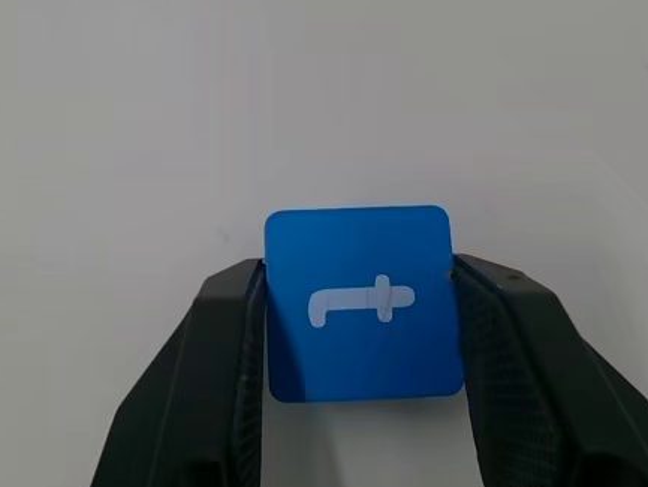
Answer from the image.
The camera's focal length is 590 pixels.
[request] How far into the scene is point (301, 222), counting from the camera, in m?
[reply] 0.093
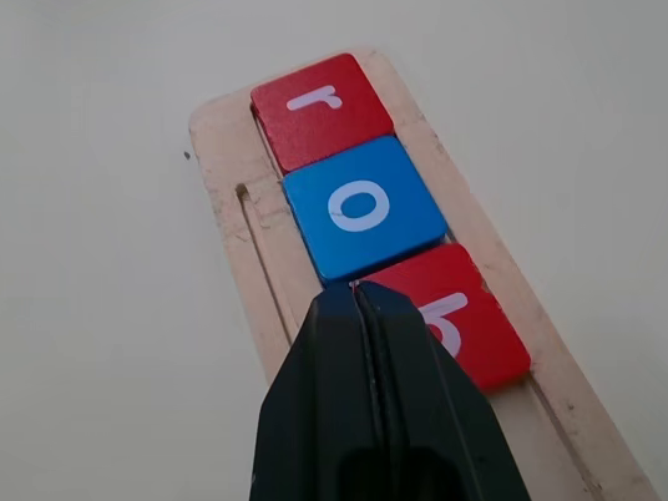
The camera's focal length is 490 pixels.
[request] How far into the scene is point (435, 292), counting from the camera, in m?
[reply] 0.109
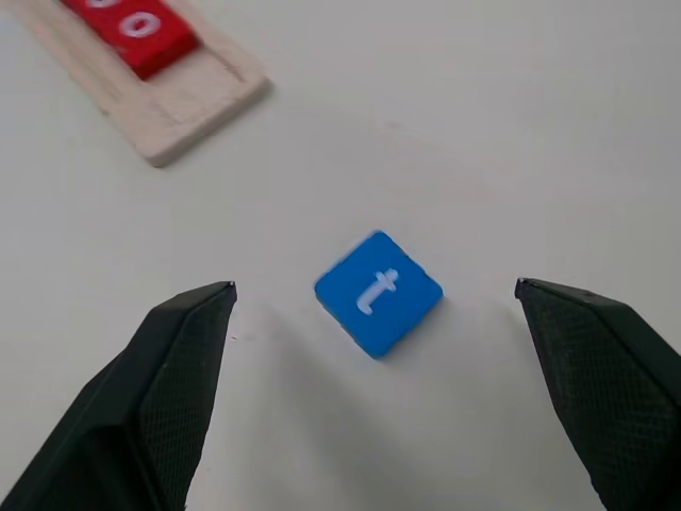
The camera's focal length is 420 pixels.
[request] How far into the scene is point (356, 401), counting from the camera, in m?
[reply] 0.142
